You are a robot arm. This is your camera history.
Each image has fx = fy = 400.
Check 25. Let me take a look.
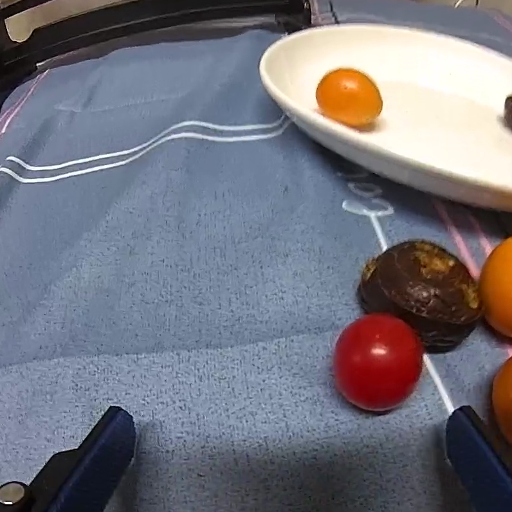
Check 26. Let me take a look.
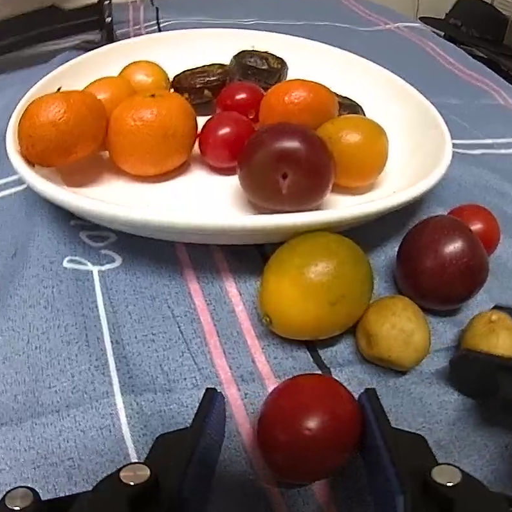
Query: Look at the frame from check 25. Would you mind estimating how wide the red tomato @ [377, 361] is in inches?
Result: 1.1 inches
